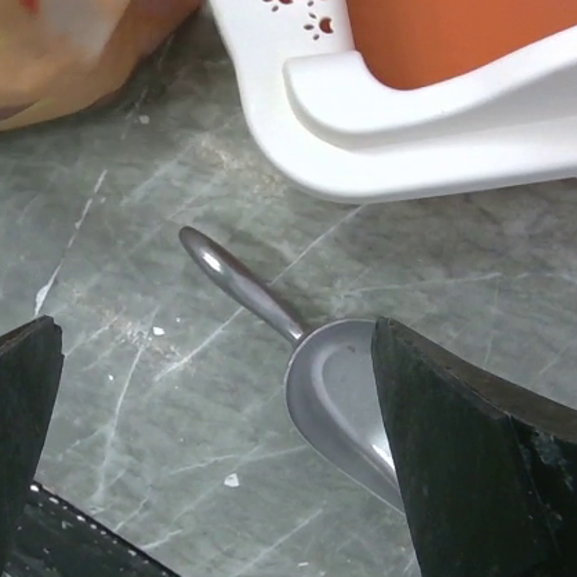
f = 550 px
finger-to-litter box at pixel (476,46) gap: 27.7 centimetres.
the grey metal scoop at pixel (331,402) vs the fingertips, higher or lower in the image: Lower.
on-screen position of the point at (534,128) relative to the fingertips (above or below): Above.
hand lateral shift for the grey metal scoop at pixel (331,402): 6.5 centimetres right.
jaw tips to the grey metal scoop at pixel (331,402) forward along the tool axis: 6.7 centimetres.
